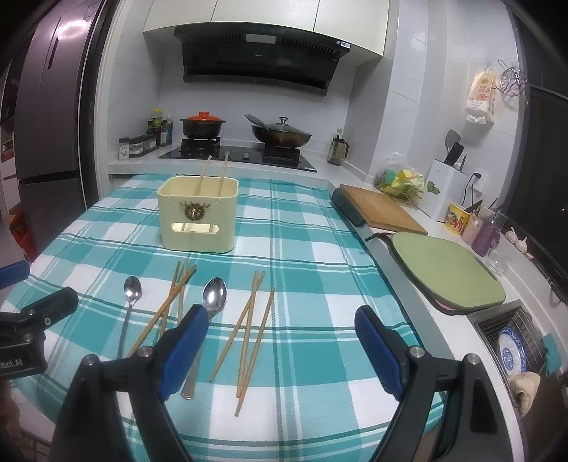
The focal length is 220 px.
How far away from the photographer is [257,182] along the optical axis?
846 millimetres

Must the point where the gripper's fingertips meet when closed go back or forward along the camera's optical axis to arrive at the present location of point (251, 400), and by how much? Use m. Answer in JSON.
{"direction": "forward", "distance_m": 0.081}

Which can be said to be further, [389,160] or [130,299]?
[389,160]

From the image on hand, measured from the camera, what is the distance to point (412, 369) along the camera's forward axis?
0.206ft

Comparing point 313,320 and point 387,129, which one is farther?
point 387,129

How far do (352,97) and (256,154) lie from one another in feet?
2.497

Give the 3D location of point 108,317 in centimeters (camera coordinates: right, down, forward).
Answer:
(-27.0, 11.2, 25.1)

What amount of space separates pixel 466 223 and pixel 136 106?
1.677 meters

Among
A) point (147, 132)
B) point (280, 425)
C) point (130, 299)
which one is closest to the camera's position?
point (280, 425)

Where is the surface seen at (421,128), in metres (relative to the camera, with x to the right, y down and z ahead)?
(0.681, -0.565, 0.778)

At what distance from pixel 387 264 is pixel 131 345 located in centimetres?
50.3

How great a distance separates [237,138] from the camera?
1274 millimetres

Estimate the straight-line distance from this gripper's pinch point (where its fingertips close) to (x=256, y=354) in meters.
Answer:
0.181

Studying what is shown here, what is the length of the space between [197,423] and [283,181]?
851 mm

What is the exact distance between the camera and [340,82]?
108.8cm

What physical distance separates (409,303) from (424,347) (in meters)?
0.092

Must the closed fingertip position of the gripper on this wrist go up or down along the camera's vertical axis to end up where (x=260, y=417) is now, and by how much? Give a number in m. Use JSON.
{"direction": "down", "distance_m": 0.160}

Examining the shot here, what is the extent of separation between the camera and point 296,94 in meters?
1.132

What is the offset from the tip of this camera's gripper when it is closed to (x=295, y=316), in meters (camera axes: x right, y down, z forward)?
(0.023, 0.077, 0.207)

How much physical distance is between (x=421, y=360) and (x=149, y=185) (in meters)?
0.877

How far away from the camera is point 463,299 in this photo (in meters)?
0.309

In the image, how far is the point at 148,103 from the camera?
92.5cm

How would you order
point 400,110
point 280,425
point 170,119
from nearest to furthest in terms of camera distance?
point 280,425 → point 400,110 → point 170,119

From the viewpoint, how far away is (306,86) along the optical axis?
3.469 feet

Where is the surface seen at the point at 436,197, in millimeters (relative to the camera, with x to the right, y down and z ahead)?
(656, -204, 728)

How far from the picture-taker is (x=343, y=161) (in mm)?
1239

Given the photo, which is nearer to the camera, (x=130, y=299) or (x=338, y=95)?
(x=130, y=299)
